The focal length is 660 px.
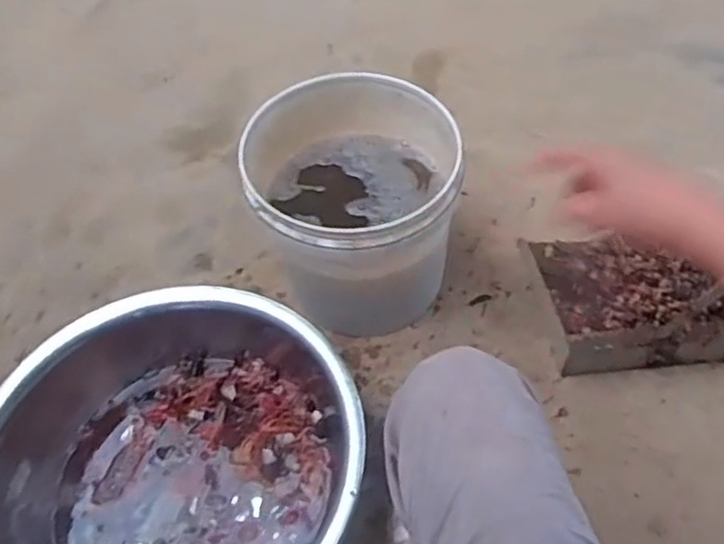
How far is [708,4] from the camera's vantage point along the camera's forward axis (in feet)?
4.481

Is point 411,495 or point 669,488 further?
point 669,488

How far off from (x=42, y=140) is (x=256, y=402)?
33.07 inches

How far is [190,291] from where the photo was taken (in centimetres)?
93.4

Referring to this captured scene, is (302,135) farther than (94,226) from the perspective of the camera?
No

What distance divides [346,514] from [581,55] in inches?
43.52

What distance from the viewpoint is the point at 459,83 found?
1396mm

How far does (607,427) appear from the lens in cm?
93.6

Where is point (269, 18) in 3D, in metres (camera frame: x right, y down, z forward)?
(-0.196, -0.550, 1.488)

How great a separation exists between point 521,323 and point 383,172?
32.1cm

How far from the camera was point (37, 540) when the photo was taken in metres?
0.894

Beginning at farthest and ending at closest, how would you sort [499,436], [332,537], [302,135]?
[302,135] > [332,537] > [499,436]

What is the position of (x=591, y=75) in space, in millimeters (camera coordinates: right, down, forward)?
(494, -422, 1380)

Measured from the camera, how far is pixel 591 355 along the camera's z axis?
927 mm

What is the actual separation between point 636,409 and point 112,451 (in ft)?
2.464

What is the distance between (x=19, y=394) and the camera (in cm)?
89.5

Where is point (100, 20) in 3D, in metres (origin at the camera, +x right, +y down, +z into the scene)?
(-0.596, -0.578, 1.625)

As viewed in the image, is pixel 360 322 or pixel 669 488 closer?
pixel 669 488

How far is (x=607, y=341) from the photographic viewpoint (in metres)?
0.925

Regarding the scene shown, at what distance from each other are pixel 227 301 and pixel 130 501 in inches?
11.40

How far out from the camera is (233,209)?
121.8 centimetres

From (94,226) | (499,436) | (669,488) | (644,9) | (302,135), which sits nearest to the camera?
(499,436)

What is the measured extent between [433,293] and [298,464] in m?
0.346
